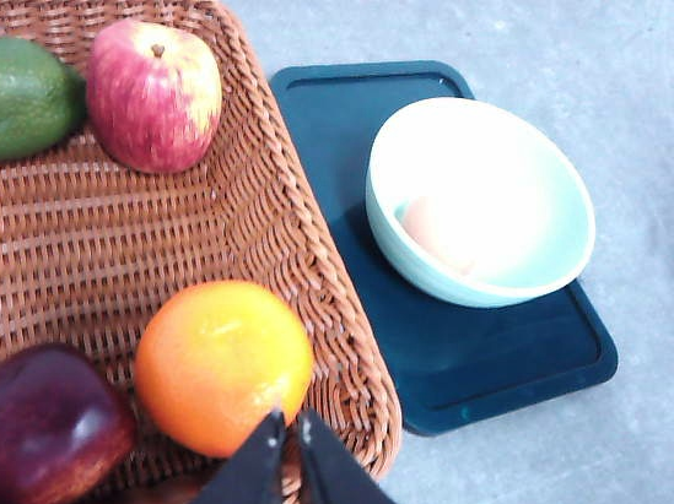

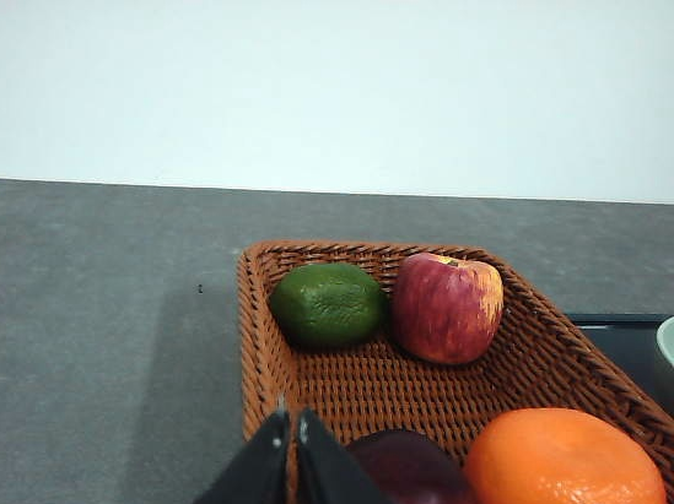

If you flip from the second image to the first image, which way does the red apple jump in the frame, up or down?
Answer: up
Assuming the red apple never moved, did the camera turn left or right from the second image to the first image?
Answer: right
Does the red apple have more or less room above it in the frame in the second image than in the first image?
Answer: more
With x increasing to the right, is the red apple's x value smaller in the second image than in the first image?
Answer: no
